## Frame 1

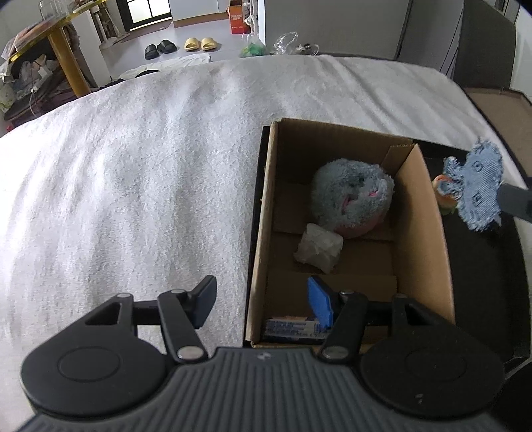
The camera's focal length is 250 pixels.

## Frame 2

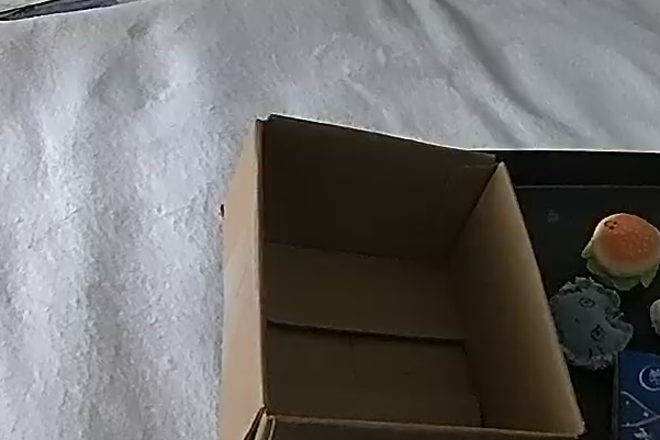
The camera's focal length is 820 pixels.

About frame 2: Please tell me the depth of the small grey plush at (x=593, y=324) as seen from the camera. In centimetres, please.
46.0 cm
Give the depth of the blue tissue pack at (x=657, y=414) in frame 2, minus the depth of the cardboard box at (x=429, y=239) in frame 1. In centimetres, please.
25.3 cm
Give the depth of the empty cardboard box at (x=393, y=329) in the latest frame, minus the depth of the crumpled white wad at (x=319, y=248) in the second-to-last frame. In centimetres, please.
24.3 cm
